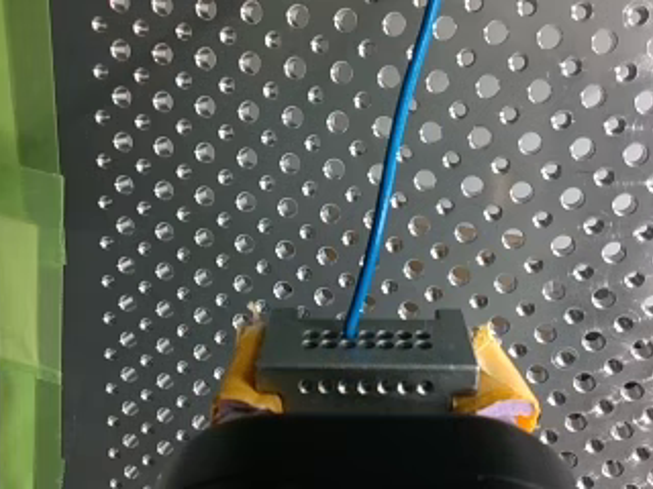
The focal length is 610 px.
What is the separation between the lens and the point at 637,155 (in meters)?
0.24

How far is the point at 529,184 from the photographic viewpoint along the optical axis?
9.82 inches

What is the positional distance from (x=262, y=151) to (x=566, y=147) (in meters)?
0.13

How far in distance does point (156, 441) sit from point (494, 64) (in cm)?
25.3

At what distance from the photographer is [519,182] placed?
25.1 cm

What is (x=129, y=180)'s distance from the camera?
29.5cm

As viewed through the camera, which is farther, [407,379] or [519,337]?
[519,337]

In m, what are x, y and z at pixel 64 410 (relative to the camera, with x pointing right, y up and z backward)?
(-0.143, -0.091, -0.342)

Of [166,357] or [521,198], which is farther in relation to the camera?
[166,357]

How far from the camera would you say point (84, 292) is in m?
0.32

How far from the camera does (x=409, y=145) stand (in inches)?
10.15

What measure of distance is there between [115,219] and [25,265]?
0.06 metres

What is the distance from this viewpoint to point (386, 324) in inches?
4.90

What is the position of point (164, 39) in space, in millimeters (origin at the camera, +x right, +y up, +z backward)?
(-70, 88, -273)

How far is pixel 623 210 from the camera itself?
0.24m

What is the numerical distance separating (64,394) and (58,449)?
3.7 centimetres

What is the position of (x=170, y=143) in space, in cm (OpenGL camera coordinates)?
(-7.1, 4.6, -28.5)

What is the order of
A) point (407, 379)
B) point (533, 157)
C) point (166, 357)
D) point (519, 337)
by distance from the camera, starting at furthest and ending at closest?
point (166, 357) > point (519, 337) > point (533, 157) > point (407, 379)

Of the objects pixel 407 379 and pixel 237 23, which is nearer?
pixel 407 379

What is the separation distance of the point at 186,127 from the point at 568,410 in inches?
8.44

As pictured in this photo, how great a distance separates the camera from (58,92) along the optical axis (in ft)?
0.96

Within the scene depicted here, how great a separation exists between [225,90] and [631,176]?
17.2cm

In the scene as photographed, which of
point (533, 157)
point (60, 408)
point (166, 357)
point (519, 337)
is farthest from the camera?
point (60, 408)
